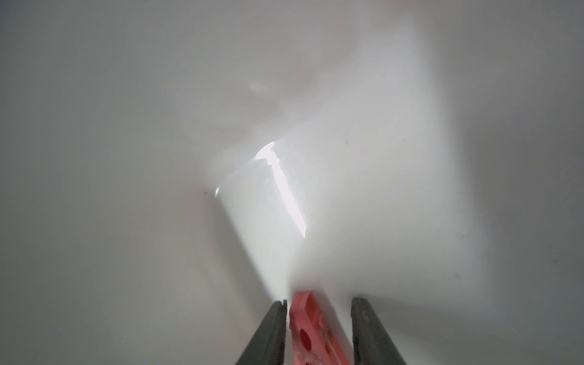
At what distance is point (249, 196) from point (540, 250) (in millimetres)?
116

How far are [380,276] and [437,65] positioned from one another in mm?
80

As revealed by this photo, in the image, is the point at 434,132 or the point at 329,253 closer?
the point at 434,132

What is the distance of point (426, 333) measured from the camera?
0.308 feet

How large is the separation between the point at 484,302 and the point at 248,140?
0.118 metres

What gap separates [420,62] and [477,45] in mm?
16

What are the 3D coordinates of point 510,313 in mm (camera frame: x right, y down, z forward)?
(87, 48, 83)

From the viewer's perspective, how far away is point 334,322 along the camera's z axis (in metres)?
0.103

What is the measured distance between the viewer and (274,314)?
0.078m

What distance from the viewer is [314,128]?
0.082 m

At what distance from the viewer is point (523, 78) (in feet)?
0.208

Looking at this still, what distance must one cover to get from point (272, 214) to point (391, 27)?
8.0cm

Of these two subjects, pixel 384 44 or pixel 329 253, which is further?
pixel 329 253

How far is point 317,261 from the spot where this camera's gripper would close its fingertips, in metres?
0.019

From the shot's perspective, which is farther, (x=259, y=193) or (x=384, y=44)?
(x=259, y=193)

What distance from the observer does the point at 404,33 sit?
0.220 ft

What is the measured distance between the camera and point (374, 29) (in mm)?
68

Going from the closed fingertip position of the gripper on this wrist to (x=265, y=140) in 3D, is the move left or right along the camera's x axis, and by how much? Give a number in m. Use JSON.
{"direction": "left", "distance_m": 0.019}

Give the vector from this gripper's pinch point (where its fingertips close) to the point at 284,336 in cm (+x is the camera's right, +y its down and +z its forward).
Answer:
(-1.1, 0.5, -1.2)

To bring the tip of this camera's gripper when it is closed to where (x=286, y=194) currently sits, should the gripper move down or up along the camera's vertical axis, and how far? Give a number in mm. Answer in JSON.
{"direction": "up", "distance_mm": 48}

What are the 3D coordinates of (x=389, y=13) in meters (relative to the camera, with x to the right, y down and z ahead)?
(0.029, -0.052, 0.066)

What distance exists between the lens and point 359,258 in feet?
0.303

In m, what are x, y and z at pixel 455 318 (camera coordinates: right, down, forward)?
(0.068, 0.053, 0.089)

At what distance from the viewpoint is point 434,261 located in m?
0.085
